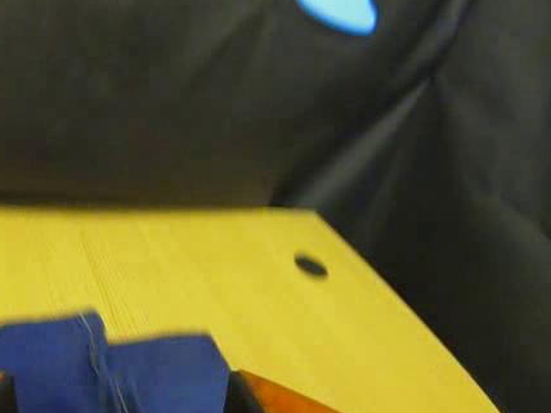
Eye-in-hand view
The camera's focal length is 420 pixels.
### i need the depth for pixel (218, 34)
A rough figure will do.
~42 cm

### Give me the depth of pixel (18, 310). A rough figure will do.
~29 cm

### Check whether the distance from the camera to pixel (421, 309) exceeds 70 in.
no

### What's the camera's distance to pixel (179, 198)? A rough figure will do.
~53 cm

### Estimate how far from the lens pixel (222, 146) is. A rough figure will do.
~51 cm

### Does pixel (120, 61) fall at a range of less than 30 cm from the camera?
no

